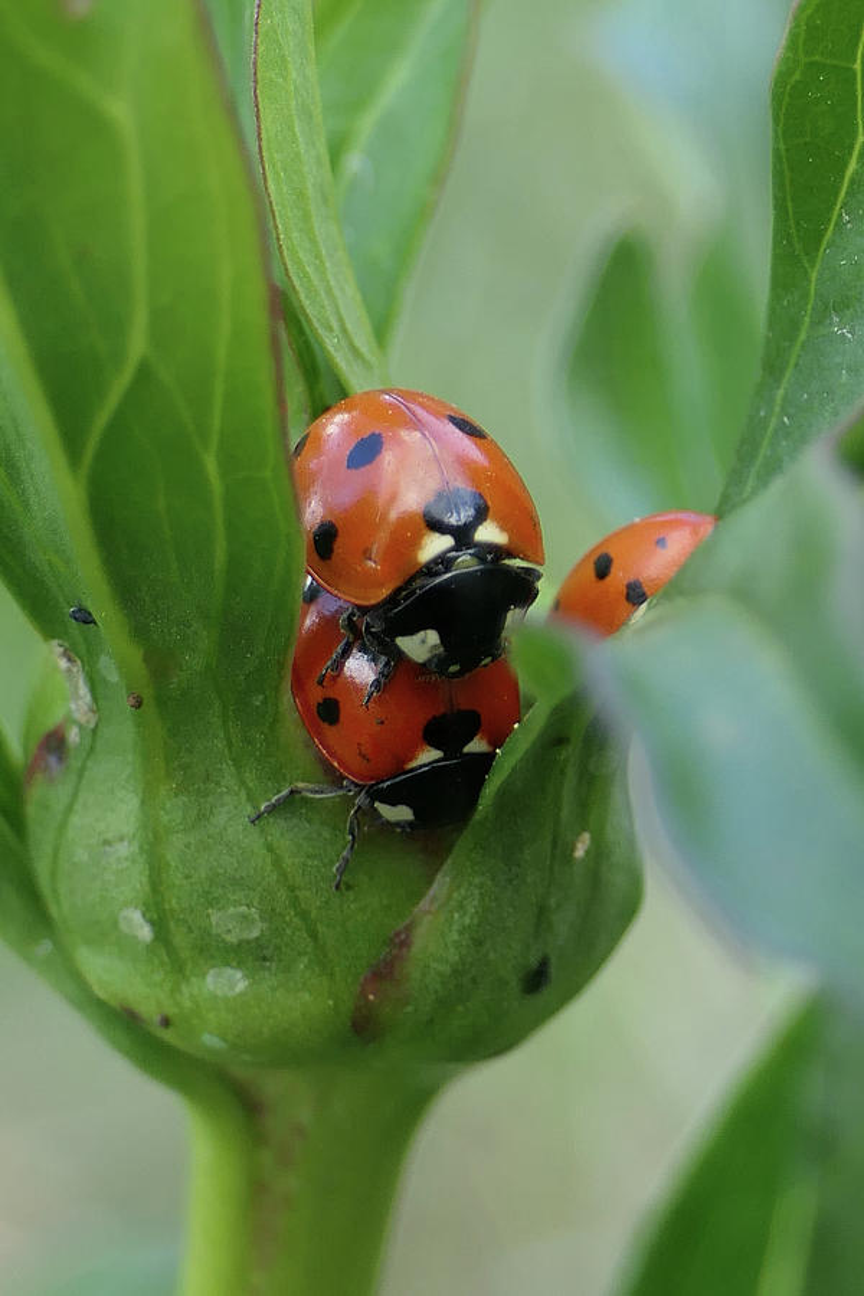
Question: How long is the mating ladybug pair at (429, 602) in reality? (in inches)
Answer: Probably 0.5 inches.

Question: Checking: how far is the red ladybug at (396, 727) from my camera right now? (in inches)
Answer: 2.5 inches or so.

